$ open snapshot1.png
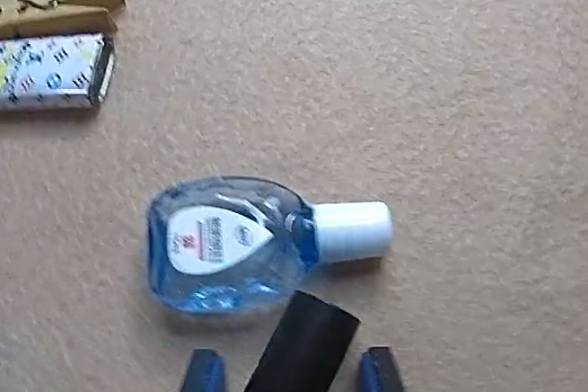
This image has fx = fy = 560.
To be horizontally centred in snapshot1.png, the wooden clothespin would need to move right.
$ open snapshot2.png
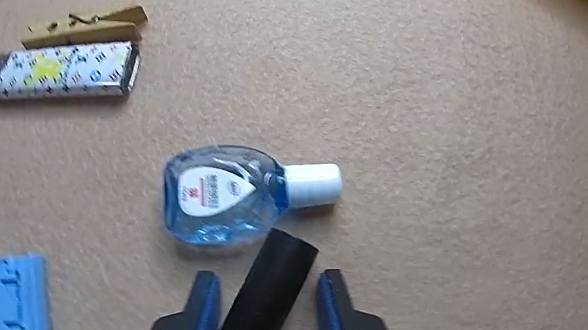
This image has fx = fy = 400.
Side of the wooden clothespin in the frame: left.
